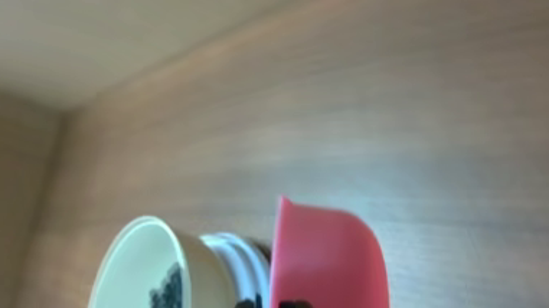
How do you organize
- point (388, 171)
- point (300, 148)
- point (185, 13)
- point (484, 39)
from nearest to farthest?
point (484, 39) < point (388, 171) < point (300, 148) < point (185, 13)

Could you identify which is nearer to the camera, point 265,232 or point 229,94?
point 265,232

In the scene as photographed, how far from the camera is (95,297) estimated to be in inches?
17.02

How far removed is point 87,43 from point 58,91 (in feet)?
0.912

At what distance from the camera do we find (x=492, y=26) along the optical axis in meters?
0.313

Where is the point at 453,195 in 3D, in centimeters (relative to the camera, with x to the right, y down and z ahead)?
(11.6, 2.7, 30.2)

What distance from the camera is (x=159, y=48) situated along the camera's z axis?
67.7 cm

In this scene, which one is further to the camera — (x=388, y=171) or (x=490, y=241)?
(x=388, y=171)

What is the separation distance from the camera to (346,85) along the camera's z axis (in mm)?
402

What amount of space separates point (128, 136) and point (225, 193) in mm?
313

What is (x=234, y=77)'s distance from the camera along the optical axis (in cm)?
54.7

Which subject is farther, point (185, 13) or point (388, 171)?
point (185, 13)

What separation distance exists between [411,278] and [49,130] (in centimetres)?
97.2

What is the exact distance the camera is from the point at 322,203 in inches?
15.25

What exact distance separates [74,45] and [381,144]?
0.550 m

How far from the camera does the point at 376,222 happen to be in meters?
0.341

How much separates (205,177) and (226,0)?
7.99 inches

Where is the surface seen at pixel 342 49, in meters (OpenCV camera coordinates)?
(0.061, -0.094, 0.418)

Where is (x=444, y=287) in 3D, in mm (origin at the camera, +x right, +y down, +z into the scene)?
(106, 83, 290)

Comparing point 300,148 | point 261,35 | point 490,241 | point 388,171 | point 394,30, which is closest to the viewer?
point 490,241

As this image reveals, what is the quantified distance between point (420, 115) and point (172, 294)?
0.865 feet

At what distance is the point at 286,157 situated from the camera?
43.9cm

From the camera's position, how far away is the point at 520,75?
11.36 inches
